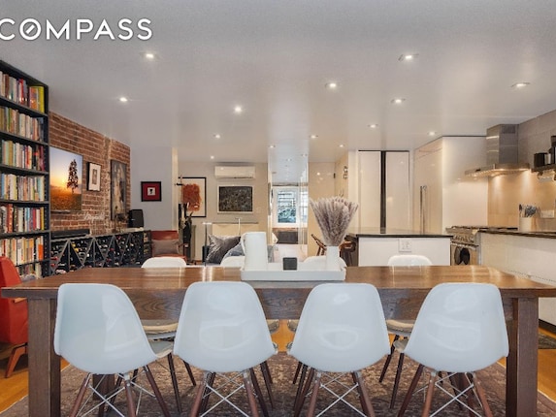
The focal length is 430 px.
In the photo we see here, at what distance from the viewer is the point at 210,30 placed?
2891 mm

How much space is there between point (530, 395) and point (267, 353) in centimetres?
126

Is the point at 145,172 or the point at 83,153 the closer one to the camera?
the point at 83,153

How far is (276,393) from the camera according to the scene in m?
2.72

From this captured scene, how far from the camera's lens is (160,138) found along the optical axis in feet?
23.2

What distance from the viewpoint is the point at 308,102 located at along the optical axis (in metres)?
4.69

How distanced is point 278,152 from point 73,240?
177 inches

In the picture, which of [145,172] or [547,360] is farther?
[145,172]

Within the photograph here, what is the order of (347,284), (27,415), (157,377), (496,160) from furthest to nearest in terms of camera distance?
(496,160) → (157,377) → (27,415) → (347,284)

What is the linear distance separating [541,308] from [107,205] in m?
6.04

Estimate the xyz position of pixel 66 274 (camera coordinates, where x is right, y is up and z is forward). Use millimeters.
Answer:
(-1203, -378, 2495)

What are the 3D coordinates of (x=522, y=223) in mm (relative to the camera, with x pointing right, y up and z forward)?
(3020, -186, 5296)

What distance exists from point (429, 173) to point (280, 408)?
578cm

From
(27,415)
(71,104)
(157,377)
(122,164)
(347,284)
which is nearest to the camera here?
(347,284)

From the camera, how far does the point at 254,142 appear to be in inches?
292

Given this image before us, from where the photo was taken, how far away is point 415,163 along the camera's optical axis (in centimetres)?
820

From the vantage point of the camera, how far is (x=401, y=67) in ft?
11.7

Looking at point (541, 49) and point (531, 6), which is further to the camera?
point (541, 49)

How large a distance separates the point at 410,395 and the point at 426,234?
9.20 feet

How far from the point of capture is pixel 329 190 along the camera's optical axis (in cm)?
1053

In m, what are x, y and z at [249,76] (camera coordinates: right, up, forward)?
(-0.25, 1.17, 3.84)

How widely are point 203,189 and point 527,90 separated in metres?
7.56

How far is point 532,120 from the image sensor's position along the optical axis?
18.2ft
